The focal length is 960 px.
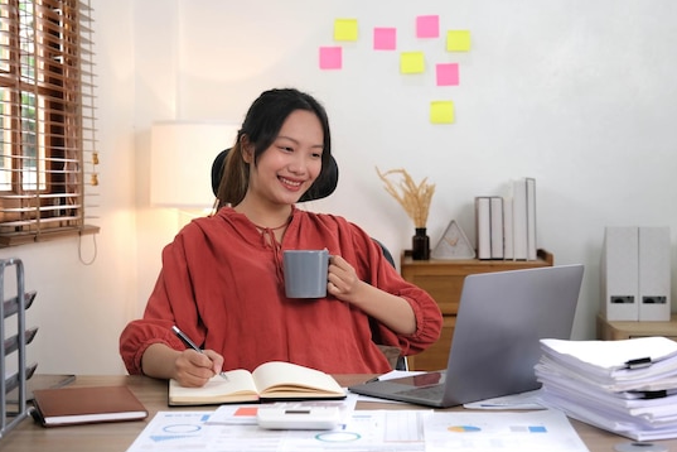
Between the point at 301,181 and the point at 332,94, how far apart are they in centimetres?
190

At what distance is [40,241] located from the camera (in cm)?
280

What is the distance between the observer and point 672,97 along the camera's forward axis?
150 inches

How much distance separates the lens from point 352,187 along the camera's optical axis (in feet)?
12.8

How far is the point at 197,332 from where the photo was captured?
1898mm

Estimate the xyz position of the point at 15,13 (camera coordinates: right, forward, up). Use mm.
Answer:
(-892, 2670, 587)

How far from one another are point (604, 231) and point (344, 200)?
1028mm

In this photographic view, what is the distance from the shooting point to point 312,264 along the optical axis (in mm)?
1719

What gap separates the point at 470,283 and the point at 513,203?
233 centimetres

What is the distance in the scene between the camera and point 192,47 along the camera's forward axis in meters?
3.94

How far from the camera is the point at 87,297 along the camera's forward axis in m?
3.28

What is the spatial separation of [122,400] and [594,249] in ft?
9.04

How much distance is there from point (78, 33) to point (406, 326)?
5.92 feet

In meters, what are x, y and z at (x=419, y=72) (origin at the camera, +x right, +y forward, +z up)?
(0.32, 3.86, 0.61)

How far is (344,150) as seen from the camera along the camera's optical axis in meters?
3.89

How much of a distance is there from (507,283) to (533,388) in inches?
9.0

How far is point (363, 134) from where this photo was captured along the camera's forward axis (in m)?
3.88

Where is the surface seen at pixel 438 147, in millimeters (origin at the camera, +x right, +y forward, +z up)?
(399, 3861, 316)
